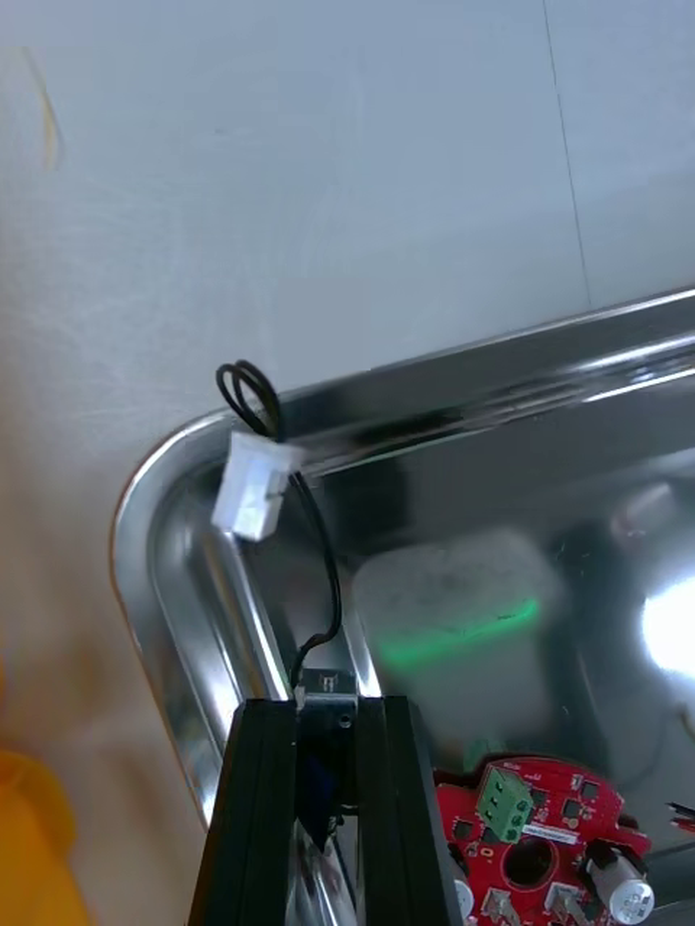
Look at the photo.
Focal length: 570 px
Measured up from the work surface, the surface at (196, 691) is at 3 cm.
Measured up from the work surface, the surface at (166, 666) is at 3 cm.
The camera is 17 cm above the work surface.
